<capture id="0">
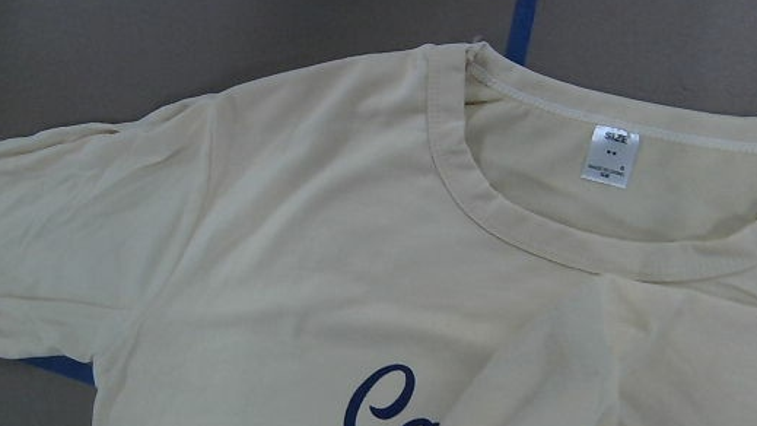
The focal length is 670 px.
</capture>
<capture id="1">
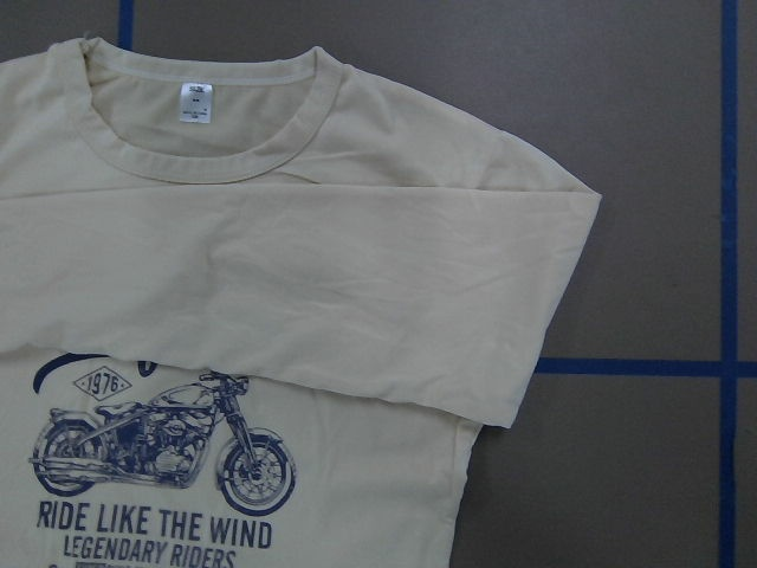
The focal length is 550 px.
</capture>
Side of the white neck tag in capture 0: right.
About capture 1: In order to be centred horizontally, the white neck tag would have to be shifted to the right.
